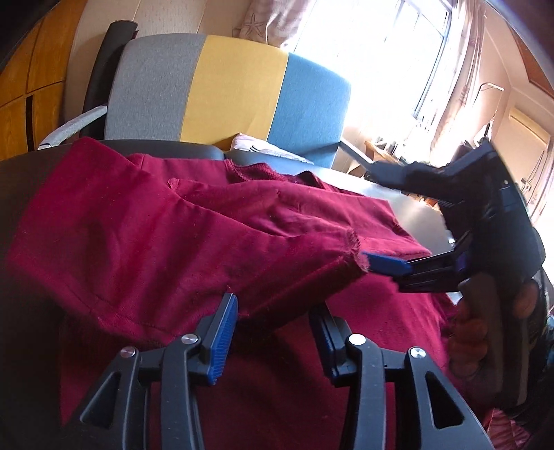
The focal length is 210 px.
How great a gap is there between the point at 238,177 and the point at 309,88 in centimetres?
80.3

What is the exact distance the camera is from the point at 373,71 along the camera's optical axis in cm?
95.7

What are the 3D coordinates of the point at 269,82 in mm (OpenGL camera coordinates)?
(-16, 674, -718)

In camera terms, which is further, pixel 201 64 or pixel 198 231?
pixel 201 64

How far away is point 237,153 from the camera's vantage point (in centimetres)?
38.3

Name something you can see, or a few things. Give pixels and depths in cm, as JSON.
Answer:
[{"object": "black tabletop", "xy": [412, 208], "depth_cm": 51.1}, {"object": "dark red knit garment", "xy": [180, 239], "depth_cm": 16.2}]

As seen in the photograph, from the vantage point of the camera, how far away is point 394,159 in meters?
1.091

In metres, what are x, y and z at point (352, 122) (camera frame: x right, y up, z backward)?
(0.523, 0.786, -1.175)

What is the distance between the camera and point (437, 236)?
439 mm

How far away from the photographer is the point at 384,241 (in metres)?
0.272

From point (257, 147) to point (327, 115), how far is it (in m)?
0.397

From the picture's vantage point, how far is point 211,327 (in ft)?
0.267

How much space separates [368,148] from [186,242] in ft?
4.821

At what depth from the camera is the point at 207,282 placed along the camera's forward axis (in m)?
0.144

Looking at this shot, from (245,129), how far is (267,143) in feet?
0.376

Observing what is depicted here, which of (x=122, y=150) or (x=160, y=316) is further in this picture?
(x=122, y=150)

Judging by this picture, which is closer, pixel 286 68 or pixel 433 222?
pixel 433 222

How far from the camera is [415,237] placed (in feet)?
1.231
